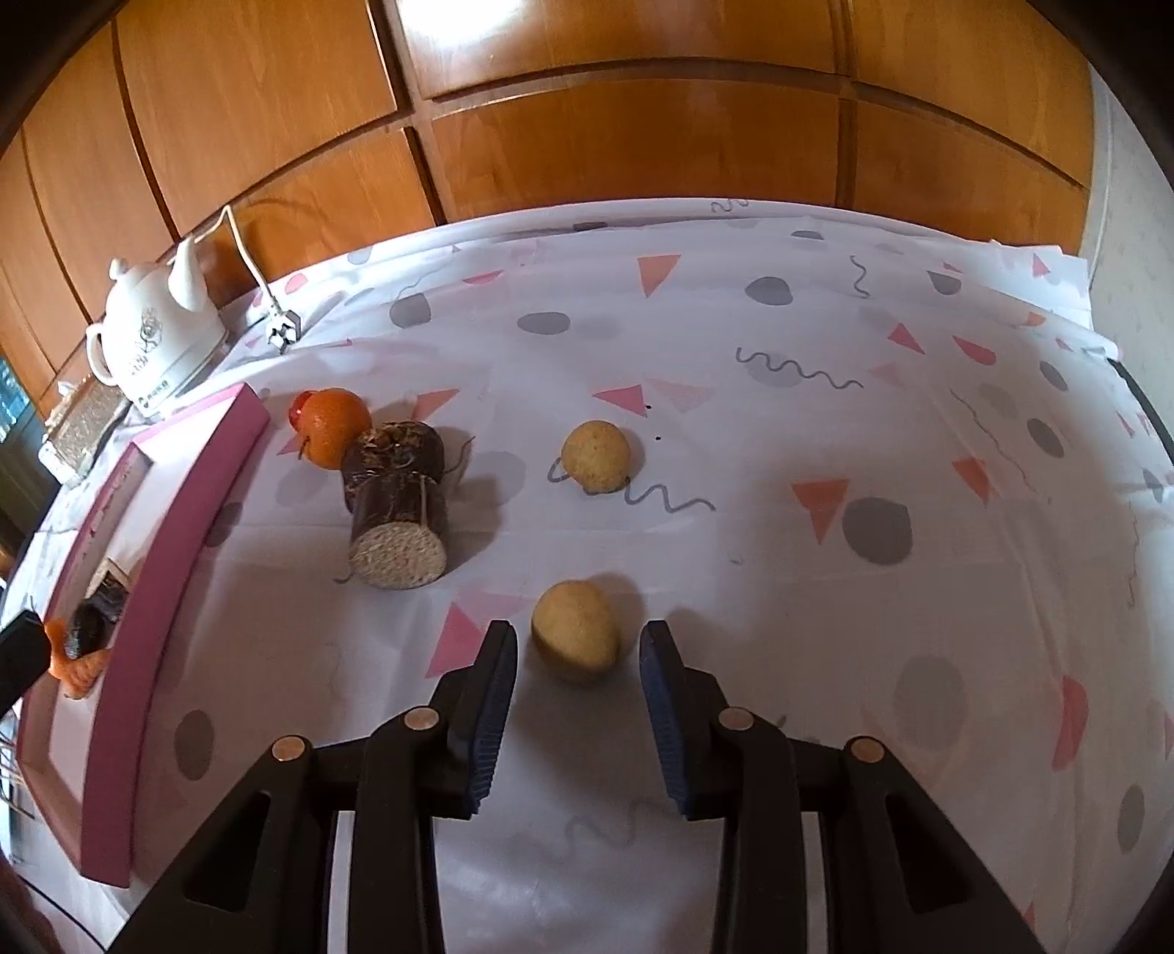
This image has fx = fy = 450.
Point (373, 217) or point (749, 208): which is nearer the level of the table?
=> Point (749, 208).
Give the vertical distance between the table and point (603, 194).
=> Approx. 0.037 m.
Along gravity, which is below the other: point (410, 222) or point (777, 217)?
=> Point (777, 217).
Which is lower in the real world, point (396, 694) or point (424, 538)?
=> Point (396, 694).
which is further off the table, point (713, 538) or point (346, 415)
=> Point (346, 415).
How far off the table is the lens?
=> Approx. 0.130 m.
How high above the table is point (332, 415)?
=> Approx. 0.029 m.
